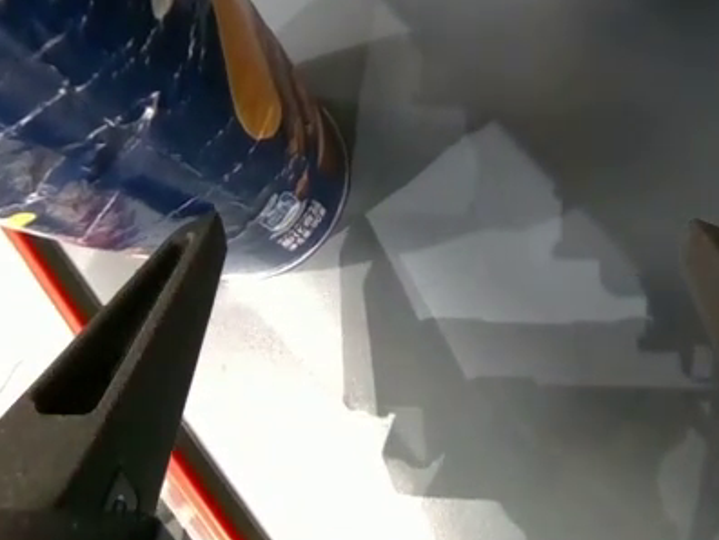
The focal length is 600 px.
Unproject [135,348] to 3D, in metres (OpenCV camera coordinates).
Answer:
(-0.032, 0.011, 0.088)

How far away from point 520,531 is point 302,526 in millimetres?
68

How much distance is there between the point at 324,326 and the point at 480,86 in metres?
0.100

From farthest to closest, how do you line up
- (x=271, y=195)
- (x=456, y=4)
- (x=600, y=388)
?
(x=456, y=4)
(x=600, y=388)
(x=271, y=195)

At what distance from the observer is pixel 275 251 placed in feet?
0.598

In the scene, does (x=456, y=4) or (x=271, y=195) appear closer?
(x=271, y=195)

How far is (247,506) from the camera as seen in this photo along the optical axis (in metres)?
0.197

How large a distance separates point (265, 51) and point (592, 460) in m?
0.150

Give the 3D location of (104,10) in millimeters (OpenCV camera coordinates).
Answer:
(-31, -32, 75)

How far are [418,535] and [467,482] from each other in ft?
0.073

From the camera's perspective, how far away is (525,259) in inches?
7.60

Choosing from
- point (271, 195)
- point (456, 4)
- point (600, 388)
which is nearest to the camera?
point (271, 195)

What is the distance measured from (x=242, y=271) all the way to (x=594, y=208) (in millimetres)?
118

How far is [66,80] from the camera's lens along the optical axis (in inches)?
3.07

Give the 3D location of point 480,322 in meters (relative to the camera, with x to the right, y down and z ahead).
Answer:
(0.040, 0.017, 0.193)

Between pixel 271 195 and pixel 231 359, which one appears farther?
pixel 231 359

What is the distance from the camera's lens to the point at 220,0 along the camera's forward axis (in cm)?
10.4

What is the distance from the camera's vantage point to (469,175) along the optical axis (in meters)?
0.201

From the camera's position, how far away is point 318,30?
21.8 centimetres

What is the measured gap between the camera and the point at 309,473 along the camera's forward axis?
0.640 feet

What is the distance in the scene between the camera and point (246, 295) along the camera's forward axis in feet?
0.686

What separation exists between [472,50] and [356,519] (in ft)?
0.536
